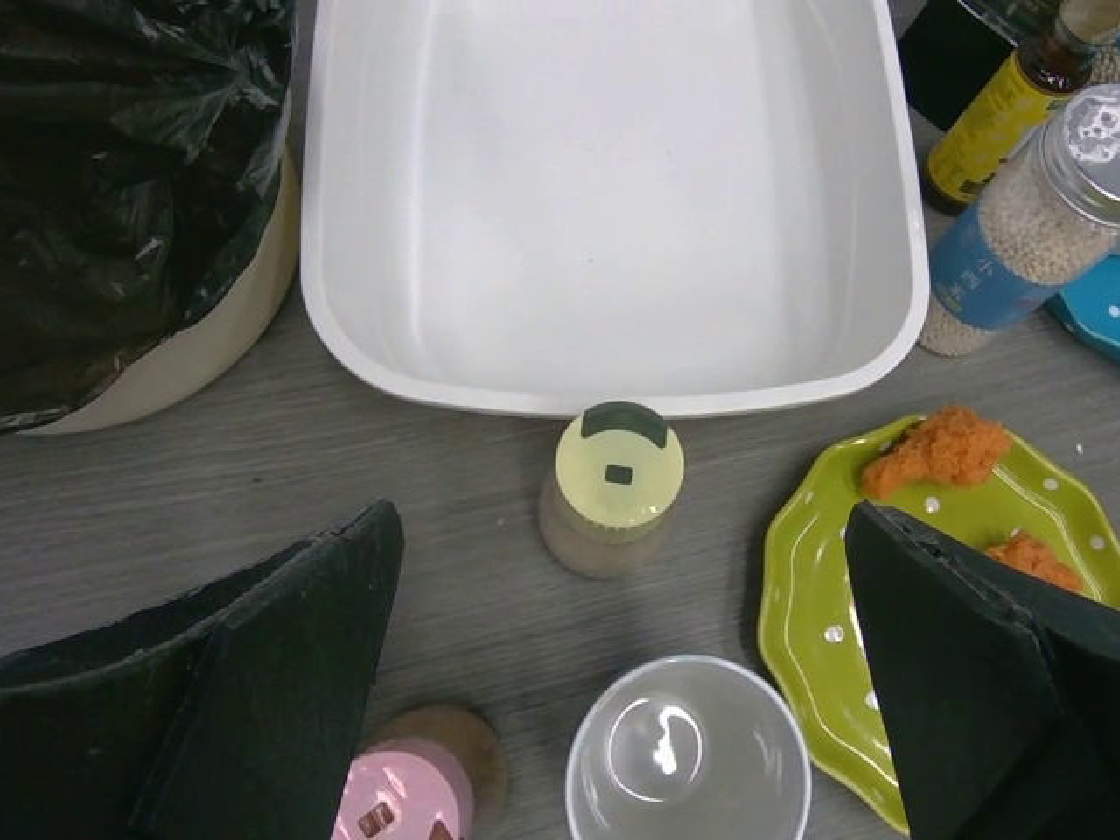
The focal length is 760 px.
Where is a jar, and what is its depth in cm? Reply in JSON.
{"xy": [1099, 174], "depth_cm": 28.3}
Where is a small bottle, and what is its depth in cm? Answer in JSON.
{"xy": [1043, 74], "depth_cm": 35.1}
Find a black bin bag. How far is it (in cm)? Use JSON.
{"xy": [100, 109], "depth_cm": 18.9}
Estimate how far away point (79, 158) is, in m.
0.20
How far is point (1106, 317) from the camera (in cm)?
42.9
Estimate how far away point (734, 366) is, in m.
0.40
